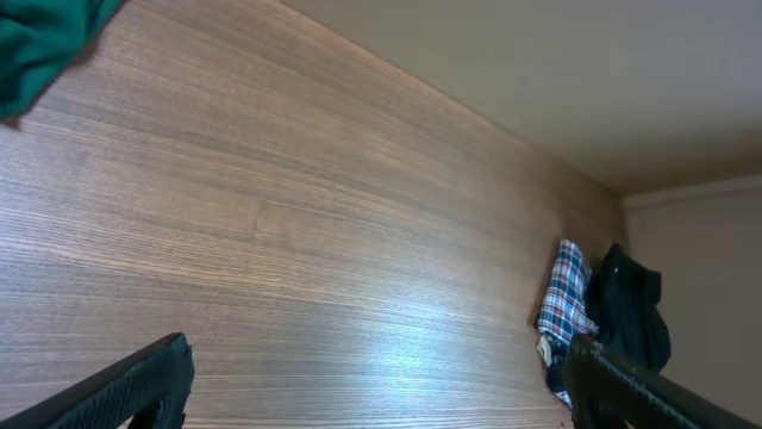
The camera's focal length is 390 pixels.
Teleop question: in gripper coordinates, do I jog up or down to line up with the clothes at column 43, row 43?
Up.
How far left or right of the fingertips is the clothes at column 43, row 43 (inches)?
Left by 11.4 in.
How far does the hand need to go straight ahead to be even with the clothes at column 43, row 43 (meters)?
0.287 m.
